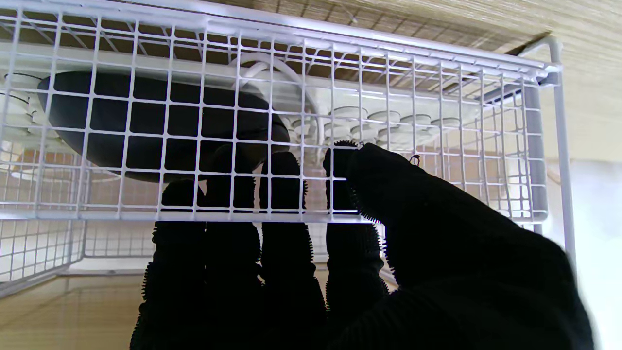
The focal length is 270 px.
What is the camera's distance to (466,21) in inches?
5.49

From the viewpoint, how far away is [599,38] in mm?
152

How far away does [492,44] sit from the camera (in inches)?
6.27

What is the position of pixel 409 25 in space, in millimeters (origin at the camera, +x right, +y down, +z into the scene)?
(58, -82, 143)

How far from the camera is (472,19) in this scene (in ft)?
0.452

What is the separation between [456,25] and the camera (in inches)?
5.62

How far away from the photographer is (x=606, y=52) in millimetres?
167

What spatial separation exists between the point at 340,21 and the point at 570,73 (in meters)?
0.187

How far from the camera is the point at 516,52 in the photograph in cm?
16.6

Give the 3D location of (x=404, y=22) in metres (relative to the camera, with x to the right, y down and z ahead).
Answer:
(0.055, -0.082, 0.141)

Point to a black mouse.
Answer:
(146, 122)

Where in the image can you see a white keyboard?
(379,122)

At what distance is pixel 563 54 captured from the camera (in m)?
0.171
